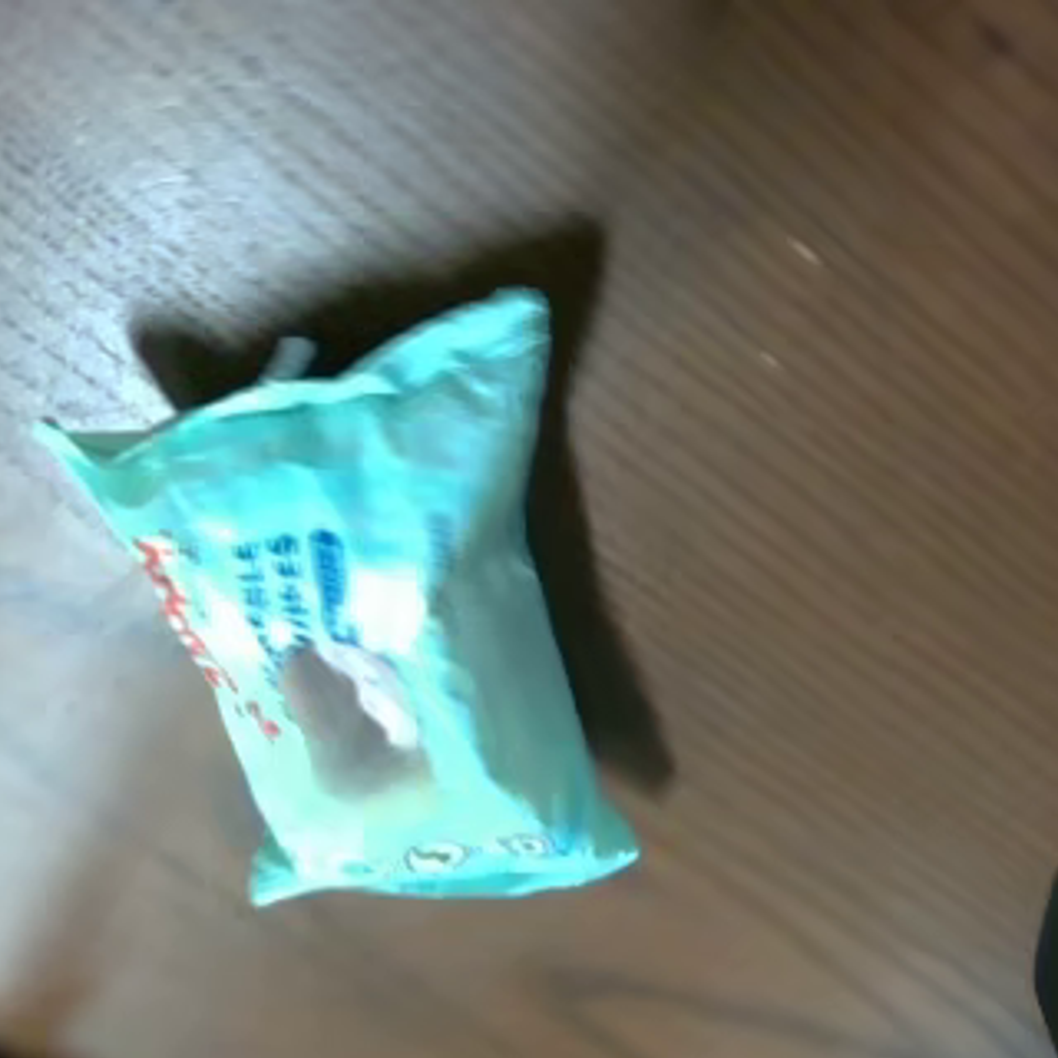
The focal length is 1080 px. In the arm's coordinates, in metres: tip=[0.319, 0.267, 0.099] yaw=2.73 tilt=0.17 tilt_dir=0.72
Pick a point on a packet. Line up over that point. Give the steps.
Packet: pixel (312, 507)
Spot straight below the gripper: (501, 526)
Error right in the picture ≈ -0.027 m
Error up in the picture ≈ 0.006 m
Picture right, in the arm's axes = (cos(yaw), sin(yaw)) = (cos(2.73), sin(2.73)) = (-0.916, 0.400)
Picture up, in the arm's axes = (-sin(yaw), cos(yaw)) = (-0.400, -0.916)
Move = error right × picture right + error up × picture up = -0.027 × (-0.916, 0.400) + 0.006 × (-0.400, -0.916) = (0.022, -0.016) m
New position = tip + move = (0.319, 0.267) + (0.022, -0.016) = (0.341, 0.251) m
Length of the move = √(0.022² + (-0.016)²) = 0.027 m
Lined up before moving (within 0.02 m)? 0.027 ≥ 0.02, so no
